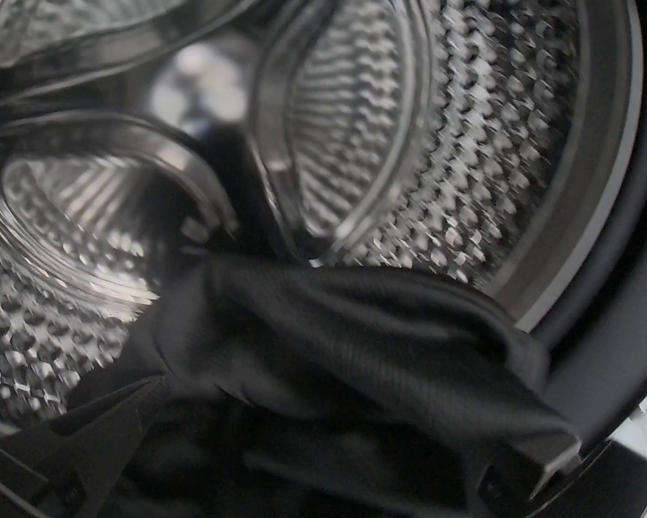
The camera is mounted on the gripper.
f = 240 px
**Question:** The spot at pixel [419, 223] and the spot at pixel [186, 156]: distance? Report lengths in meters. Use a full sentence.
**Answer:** The 3D distance between the spot at pixel [419, 223] and the spot at pixel [186, 156] comes to 0.246 m.

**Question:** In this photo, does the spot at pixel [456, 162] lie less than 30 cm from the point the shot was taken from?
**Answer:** yes

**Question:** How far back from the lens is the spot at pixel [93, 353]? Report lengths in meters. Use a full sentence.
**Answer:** Relative to the camera, the spot at pixel [93, 353] sits at a depth of 0.160 m.

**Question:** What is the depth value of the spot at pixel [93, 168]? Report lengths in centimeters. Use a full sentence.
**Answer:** The spot at pixel [93, 168] has a depth from the camera of 14.2 cm.

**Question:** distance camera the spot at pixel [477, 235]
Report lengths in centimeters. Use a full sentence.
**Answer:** The camera sees the spot at pixel [477, 235] at a depth of 22.2 cm.

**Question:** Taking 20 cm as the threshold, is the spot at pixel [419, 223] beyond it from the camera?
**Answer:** yes

